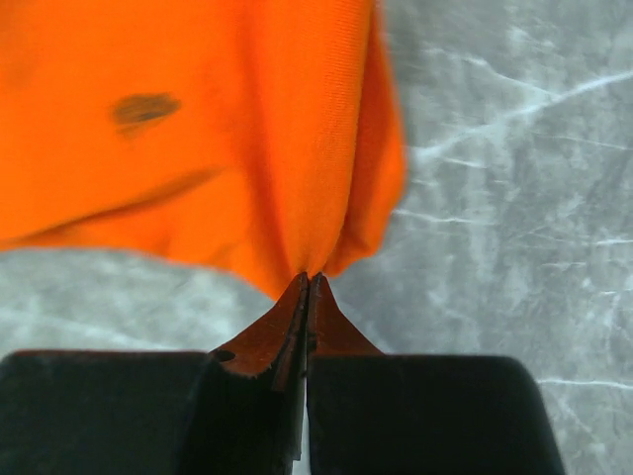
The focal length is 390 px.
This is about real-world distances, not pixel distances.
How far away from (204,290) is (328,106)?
10.1 centimetres

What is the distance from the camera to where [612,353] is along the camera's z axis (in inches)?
7.08

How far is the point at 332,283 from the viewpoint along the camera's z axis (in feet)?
0.573

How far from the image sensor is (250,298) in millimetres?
181

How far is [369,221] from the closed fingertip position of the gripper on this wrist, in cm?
3.5

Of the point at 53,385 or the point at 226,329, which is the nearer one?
the point at 53,385

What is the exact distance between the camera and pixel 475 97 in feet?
0.461

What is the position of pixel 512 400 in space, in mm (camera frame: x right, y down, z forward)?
(15, 13, 31)

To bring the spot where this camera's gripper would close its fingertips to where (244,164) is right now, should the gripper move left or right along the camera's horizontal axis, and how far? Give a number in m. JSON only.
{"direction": "left", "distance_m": 0.026}

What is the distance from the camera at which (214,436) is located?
0.037 m

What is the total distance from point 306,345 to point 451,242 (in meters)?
0.100

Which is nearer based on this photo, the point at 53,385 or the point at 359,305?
the point at 53,385

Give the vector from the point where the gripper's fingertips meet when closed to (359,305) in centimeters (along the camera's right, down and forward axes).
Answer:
(2.2, 1.4, 2.9)

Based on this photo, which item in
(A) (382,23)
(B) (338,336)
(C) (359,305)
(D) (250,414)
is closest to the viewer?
(D) (250,414)

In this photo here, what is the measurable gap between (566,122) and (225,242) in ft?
0.459

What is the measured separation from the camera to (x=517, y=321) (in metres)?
0.176

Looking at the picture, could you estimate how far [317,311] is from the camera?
0.105 meters

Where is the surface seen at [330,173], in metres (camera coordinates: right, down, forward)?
(0.003, -0.023, 0.146)

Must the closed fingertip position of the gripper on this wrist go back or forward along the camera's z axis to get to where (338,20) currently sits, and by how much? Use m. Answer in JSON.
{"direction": "back", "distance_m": 0.021}

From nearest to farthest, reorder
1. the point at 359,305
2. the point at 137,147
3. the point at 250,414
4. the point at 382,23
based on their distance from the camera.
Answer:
the point at 250,414, the point at 382,23, the point at 137,147, the point at 359,305

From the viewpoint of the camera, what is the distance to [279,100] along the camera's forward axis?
141 mm

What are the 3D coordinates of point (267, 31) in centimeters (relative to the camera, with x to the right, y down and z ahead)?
(-2.0, -7.1, 13.4)

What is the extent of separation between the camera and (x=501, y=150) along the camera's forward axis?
0.484 ft

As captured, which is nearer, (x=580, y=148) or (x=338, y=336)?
(x=338, y=336)

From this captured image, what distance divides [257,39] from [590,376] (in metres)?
0.211

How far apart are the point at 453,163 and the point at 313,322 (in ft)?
0.295

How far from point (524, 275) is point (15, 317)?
9.68 inches
